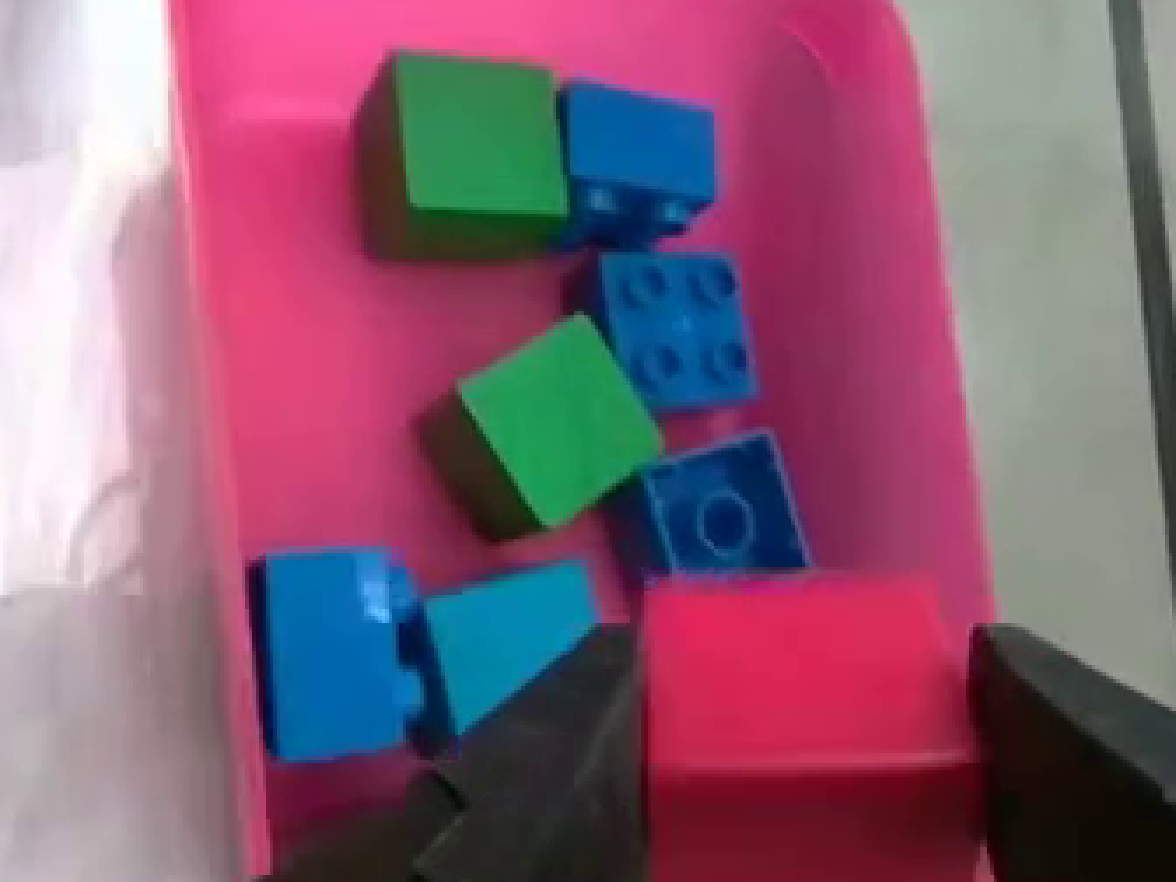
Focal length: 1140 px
The red block at (813, 761) and the blue block at (330, 596): which is further from the camera?
A. the red block B. the blue block
Answer: B
What does the short green block at (463, 187) measure across?
A. 1.2 centimetres B. 1.7 centimetres C. 3.8 centimetres D. 2.6 centimetres
Answer: C
Distance, the red block at (813, 761) to the blue block at (330, 596)?
A. 10.9 centimetres B. 21.6 centimetres
Answer: A
What depth does the camera see the short green block at (463, 187) at?
A. 19.9 centimetres B. 9.5 centimetres
Answer: A
